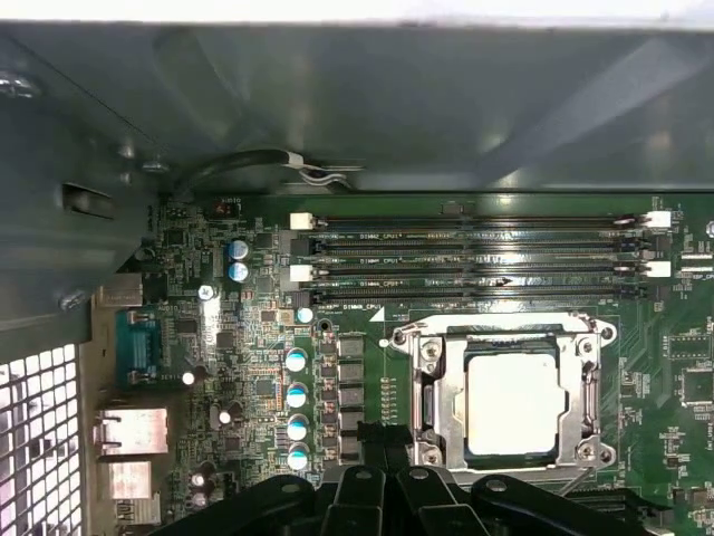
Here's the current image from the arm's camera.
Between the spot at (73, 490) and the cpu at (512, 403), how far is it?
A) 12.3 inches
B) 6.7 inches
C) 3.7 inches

B

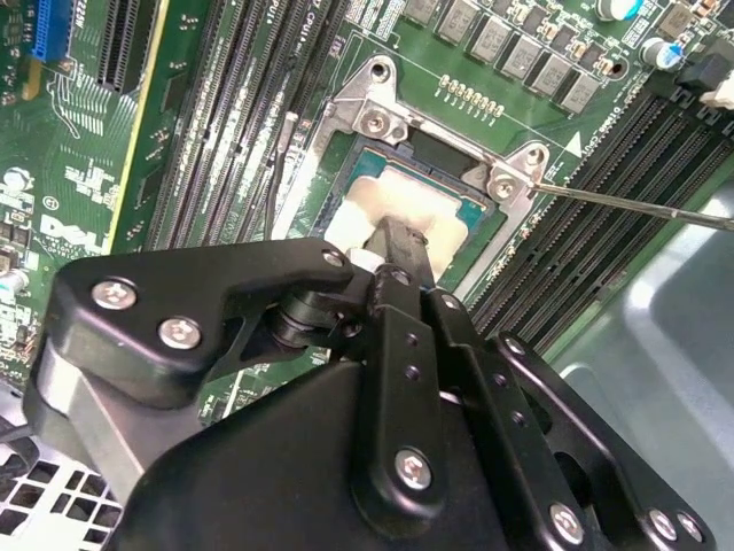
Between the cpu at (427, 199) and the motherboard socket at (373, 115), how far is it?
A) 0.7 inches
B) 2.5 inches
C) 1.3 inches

C

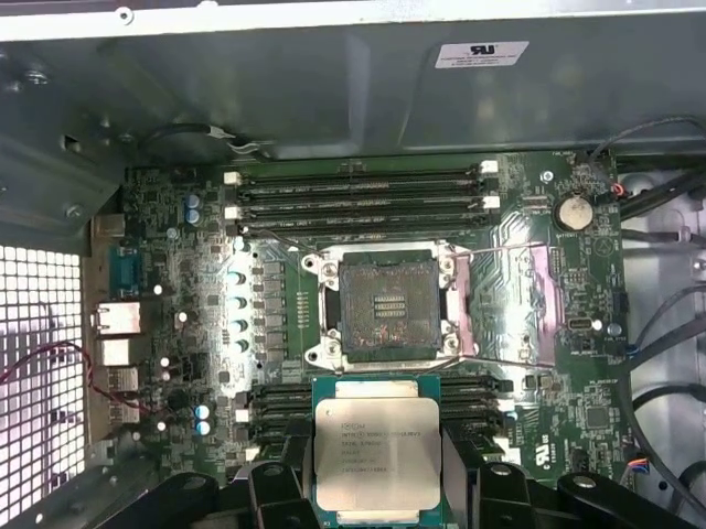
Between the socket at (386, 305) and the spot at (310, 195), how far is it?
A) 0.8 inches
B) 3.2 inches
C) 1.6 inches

B

